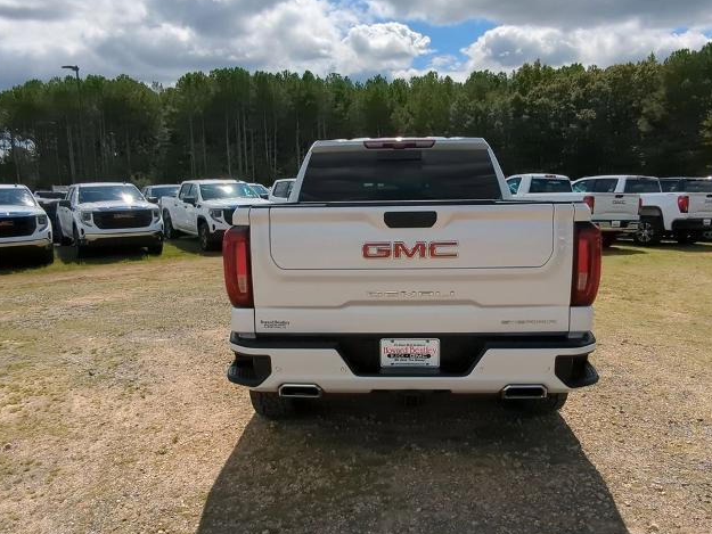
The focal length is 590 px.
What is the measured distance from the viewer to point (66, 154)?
69.1m

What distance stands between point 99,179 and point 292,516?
2691 inches

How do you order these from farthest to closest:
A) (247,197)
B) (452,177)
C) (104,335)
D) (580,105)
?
(580,105), (247,197), (104,335), (452,177)

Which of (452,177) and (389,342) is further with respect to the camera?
(452,177)

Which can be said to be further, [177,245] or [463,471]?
[177,245]

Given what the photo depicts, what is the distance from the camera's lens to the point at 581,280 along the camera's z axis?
3.28 m

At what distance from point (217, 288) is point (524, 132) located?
146 ft

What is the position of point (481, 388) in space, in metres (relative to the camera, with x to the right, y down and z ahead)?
(0.72, 0.70, 3.35)

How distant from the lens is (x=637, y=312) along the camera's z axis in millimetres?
7808

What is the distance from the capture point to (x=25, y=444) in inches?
160

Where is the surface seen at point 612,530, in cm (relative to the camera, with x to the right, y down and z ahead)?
(130, 134, 298)

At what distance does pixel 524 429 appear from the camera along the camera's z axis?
415 cm

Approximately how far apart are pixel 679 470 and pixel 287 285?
2624 millimetres

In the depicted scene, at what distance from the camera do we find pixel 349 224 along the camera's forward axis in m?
3.30

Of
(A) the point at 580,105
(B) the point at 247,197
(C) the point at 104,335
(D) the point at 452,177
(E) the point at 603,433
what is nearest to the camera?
(E) the point at 603,433

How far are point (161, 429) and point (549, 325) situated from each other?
9.18ft

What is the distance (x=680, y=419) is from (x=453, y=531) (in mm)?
2317

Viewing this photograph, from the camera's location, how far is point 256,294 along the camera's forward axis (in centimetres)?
337

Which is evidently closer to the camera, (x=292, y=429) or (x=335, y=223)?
(x=335, y=223)

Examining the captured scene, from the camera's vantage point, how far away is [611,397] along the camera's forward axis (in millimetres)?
4716

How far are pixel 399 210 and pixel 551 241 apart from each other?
0.86 m

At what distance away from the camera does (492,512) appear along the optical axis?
3.13m

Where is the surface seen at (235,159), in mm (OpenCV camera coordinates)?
(-13863, -12299, 67407)
